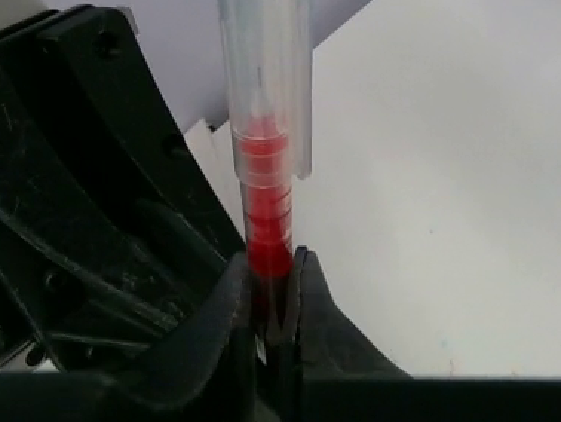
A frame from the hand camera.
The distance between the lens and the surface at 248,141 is 4.2 inches.
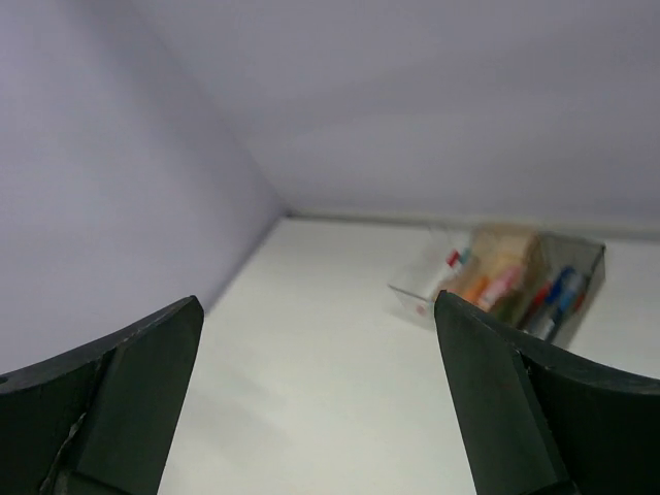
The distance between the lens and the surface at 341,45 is 23.0 inches.
